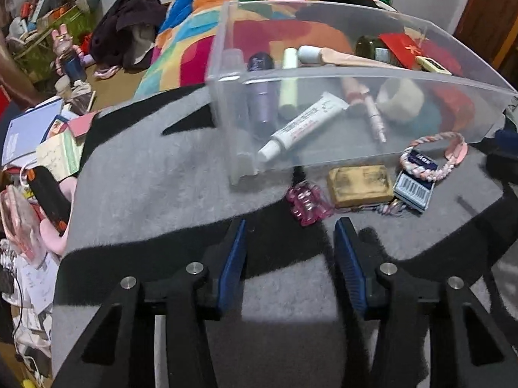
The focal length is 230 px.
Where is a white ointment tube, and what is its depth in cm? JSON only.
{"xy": [329, 106], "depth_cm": 11.4}
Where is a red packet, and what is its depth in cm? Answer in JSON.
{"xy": [401, 44], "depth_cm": 21.7}
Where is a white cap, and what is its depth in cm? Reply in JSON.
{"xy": [272, 148], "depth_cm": 13.3}
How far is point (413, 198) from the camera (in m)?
0.137
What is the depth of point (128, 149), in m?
0.153
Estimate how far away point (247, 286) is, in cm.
10.7
